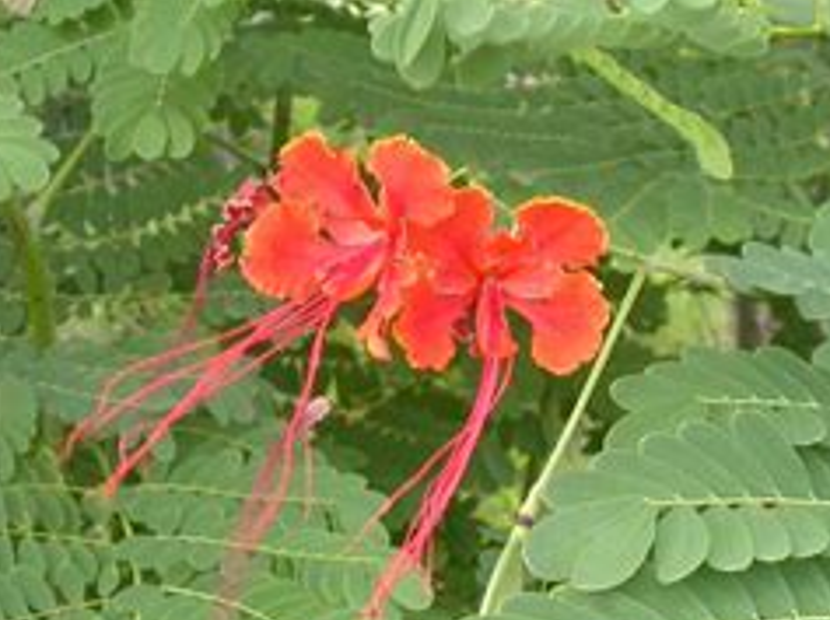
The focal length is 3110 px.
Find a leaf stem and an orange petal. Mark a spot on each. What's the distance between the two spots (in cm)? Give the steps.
Leaf stem: at (555, 457), depth ≈ 52.4 cm
Orange petal: at (565, 324), depth ≈ 51.4 cm
Difference across the image ≈ 2.2 cm
Depth difference = 52.4 − 51.4 = 1.0 cm
Straight-line distance = √(difference across the image² + depth difference²) = √(2.2² + 1.0²) = 2.4 cm
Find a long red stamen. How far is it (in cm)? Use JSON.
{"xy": [264, 499], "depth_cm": 63.7}
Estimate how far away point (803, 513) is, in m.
0.513
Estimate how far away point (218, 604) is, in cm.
60.8
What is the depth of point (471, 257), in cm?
51.5
